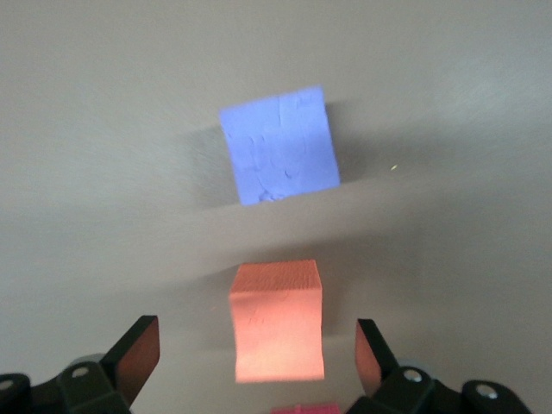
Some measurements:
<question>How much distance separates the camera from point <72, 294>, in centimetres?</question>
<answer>27.6 cm</answer>
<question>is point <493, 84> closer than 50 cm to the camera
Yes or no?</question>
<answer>yes</answer>
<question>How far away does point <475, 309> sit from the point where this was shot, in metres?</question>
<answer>0.272 m</answer>
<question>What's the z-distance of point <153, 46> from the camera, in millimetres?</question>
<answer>244 mm</answer>
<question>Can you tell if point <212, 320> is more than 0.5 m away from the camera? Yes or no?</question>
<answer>no</answer>
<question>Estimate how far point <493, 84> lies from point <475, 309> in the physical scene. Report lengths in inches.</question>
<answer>6.9 in</answer>
